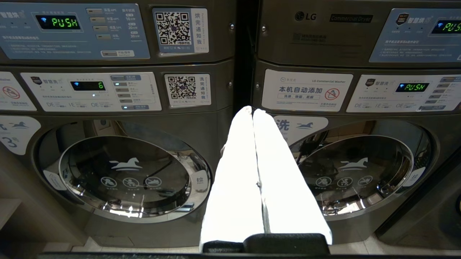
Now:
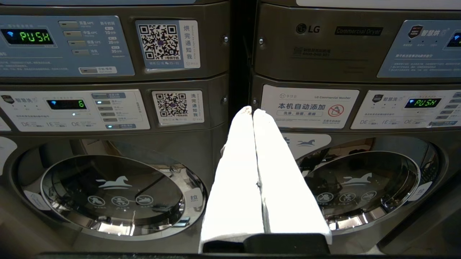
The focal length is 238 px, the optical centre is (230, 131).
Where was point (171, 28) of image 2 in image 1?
[184, 16]
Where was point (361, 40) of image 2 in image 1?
[354, 26]
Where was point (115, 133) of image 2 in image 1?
[130, 114]
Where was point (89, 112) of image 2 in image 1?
[107, 93]
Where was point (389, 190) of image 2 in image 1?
[385, 176]
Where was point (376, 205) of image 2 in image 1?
[373, 192]
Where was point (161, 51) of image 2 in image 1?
[174, 37]
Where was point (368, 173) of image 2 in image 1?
[364, 158]
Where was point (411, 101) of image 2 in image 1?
[401, 85]
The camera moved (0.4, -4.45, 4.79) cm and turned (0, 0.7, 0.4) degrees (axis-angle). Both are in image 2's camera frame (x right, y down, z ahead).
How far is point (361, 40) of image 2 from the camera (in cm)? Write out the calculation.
Match in image 1: (354, 26)
Lens distortion: small
Without the rotation = (354, 26) rotated by (0, -0.7, -0.4) degrees = (350, 26)
Parallax in y = 26 - 40 = -14 px
Pixels from centre = 26 - 131 = -105 px
Depth = (focal length × move down - pixels from centre × move ahead) / parallax = (238 × (-4.45) - (-105) × 4.79) / (-14) = (-1059.1 - (-502.95)) / (-14) = -556.15 / (-14) = 39.7 cm
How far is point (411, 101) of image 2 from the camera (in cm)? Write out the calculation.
Match in image 1: (401, 85)
Lens distortion: small
Without the rotation = (401, 85) rotated by (0, -0.7, -0.4) degrees = (396, 84)
Parallax in y = 84 - 101 = -17 px
Pixels from centre = 84 - 131 = -47 px
Depth = (focal length × move down - pixels from centre × move ahead) / parallax = (238 × (-4.45) - (-47) × 4.79) / (-17) = (-1059.1 - (-225.13)) / (-17) = -833.97 / (-17) = 49.1 cm
